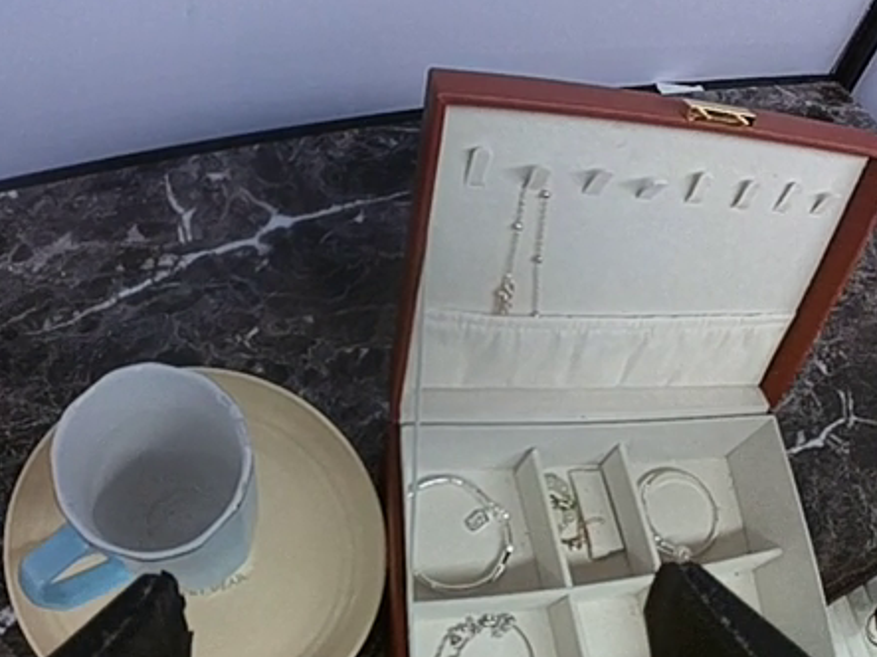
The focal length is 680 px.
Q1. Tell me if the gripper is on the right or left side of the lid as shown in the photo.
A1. Left.

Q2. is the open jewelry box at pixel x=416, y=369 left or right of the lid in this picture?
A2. Left.

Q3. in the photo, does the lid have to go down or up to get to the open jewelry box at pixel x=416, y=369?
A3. Down.

